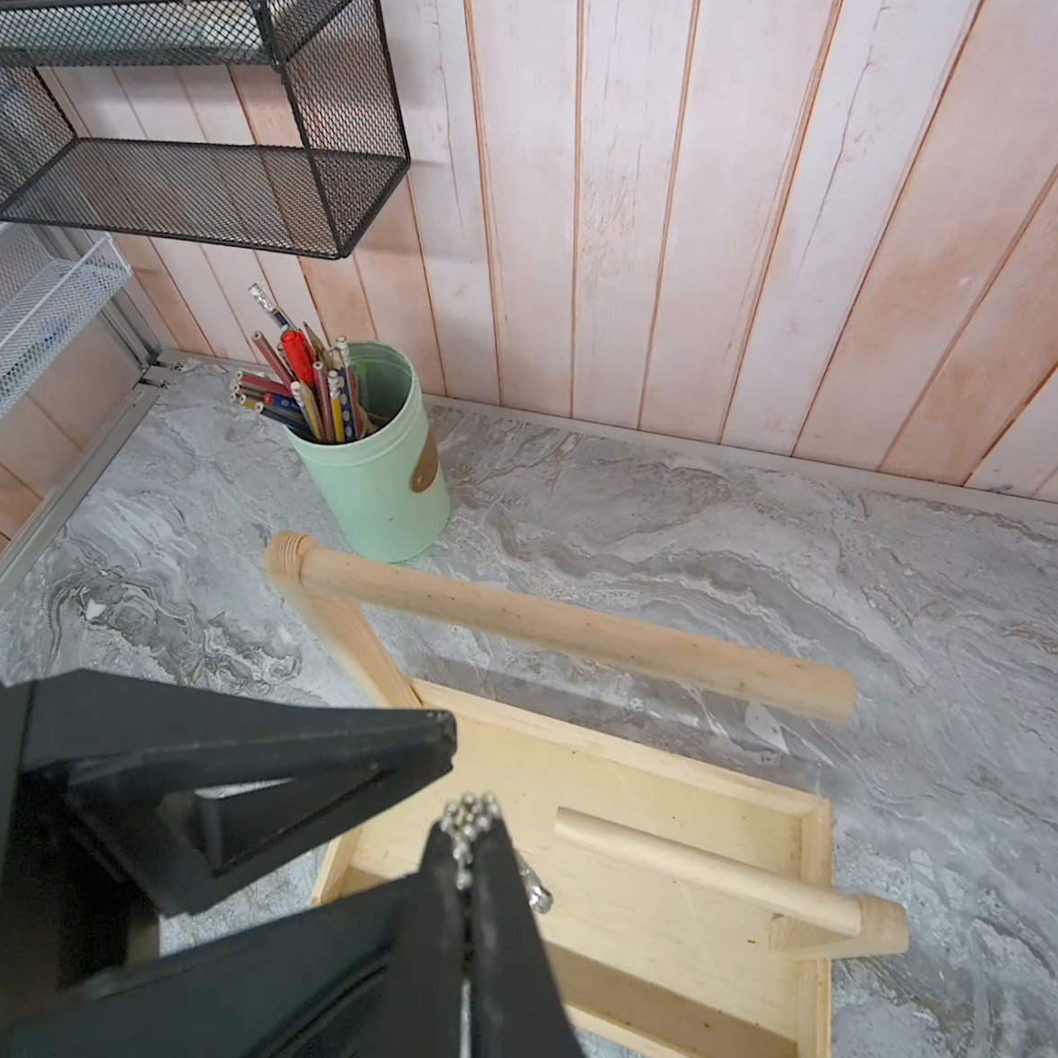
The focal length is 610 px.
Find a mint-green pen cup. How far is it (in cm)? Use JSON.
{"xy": [381, 481], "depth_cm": 46.8}
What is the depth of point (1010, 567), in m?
0.469
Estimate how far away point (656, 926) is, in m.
0.388
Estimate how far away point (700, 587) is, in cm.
50.4
